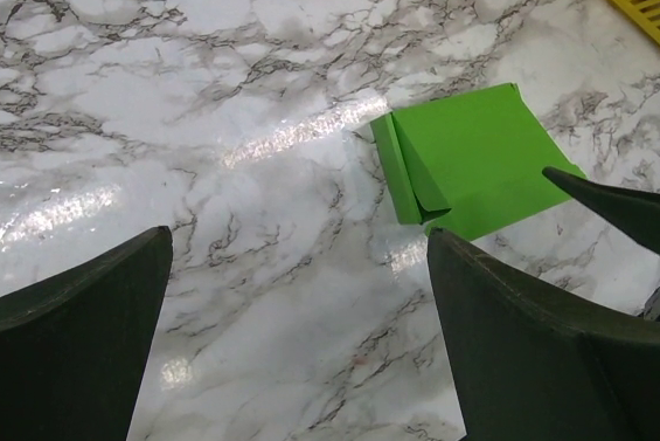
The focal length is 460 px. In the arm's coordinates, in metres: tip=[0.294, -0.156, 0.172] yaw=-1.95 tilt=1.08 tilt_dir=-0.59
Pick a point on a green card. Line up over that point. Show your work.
Green card: at (463, 157)
Where the gripper would land: (216, 247)
Offset right in the picture: about 0.156 m
Offset up in the picture: about 0.061 m
Picture right, in the arm's axes = (cos(yaw), sin(yaw)) = (cos(-1.95), sin(-1.95)) = (-0.370, -0.929)
Picture up, in the arm's axes = (-sin(yaw), cos(yaw)) = (0.929, -0.370)
Move = offset right * picture right + offset up * picture up = 0.156 * (-0.370, -0.929) + 0.061 * (0.929, -0.370) = (-0.001, -0.167) m
Target = tip + move = (0.294, -0.156) + (-0.001, -0.167) = (0.293, -0.323) m
Distance to move = sqrt((-0.001)^2 + (-0.167)^2) = 0.167 m
Lined up to begin with (within 0.02 m)? 0.167 >= 0.02, so no
